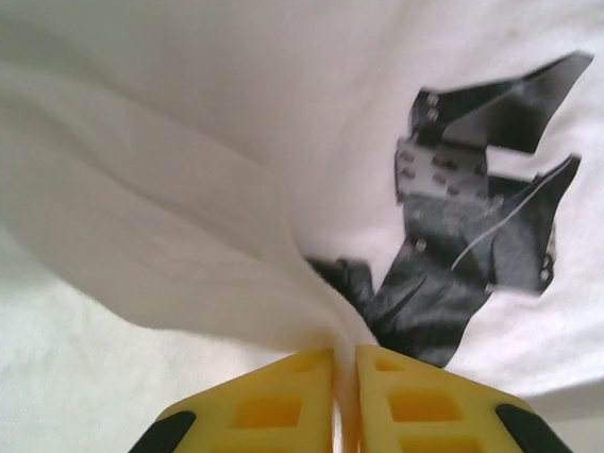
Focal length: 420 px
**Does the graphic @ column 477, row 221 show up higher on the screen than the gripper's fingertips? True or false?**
true

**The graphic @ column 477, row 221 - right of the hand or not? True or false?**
true

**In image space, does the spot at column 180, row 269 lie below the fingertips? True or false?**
false

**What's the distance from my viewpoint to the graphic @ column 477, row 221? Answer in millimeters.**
135

